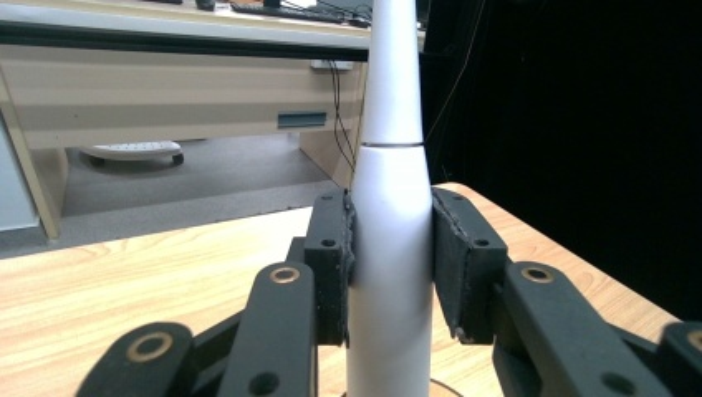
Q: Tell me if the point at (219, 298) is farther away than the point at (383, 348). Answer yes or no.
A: Yes
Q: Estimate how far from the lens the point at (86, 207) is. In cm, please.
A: 130.9
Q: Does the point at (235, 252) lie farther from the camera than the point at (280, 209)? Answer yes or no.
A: No
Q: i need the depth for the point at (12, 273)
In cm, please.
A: 31.0
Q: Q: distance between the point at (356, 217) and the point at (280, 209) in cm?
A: 140.5
